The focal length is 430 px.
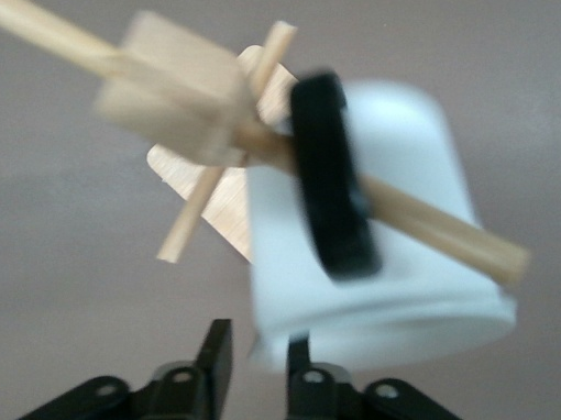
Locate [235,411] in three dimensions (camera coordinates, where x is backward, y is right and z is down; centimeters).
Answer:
(-44.8, -4.6, 21.0)

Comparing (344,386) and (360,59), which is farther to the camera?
(360,59)

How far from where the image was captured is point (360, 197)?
9.7cm

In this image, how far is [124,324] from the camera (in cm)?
44.0

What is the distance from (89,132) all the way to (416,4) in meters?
0.350

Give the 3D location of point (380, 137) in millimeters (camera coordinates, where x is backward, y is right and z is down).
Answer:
(-142, 33, -24)

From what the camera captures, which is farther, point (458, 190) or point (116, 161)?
point (116, 161)

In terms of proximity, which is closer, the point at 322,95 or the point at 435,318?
the point at 322,95

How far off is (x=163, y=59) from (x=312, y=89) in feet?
0.120

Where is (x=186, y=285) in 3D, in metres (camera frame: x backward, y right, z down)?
(-0.437, -0.096, 0.076)

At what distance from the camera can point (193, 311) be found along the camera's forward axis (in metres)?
0.439

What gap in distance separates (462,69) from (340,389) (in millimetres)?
392

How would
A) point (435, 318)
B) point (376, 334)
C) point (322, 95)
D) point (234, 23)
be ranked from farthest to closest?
point (234, 23) → point (376, 334) → point (435, 318) → point (322, 95)

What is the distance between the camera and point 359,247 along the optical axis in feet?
0.317

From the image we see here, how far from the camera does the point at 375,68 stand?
0.419 metres

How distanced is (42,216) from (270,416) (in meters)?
0.311

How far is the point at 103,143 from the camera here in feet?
1.396

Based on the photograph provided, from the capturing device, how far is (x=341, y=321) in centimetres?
13.7

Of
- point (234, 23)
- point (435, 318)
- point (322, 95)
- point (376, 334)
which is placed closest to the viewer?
point (322, 95)

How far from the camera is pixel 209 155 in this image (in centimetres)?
10.2

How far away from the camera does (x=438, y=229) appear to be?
0.339ft

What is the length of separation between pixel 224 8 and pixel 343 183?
0.379 m

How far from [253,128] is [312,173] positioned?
0.023 meters
